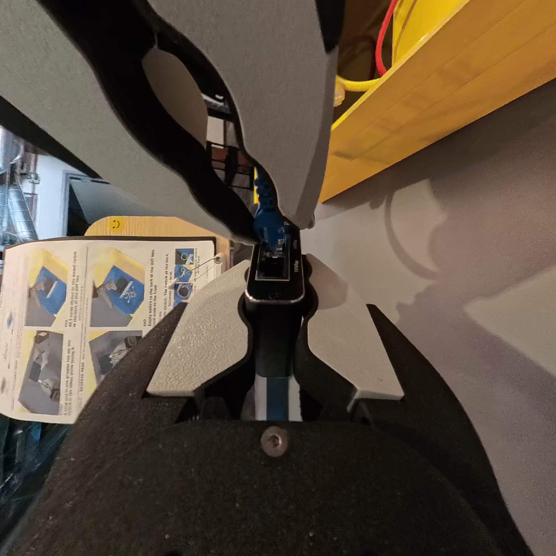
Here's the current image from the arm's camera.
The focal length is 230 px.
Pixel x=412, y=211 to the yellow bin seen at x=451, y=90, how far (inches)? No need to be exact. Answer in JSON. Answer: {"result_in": 4}
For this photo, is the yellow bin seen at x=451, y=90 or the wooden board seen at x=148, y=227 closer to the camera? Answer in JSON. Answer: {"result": "yellow bin"}
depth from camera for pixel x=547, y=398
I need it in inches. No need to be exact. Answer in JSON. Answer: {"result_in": 5}
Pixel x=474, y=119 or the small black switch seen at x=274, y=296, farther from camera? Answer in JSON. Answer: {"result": "pixel x=474, y=119"}
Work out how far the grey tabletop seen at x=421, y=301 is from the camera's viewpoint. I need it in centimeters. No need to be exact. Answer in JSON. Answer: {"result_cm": 21}
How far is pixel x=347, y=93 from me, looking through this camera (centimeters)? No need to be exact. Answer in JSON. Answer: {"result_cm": 22}
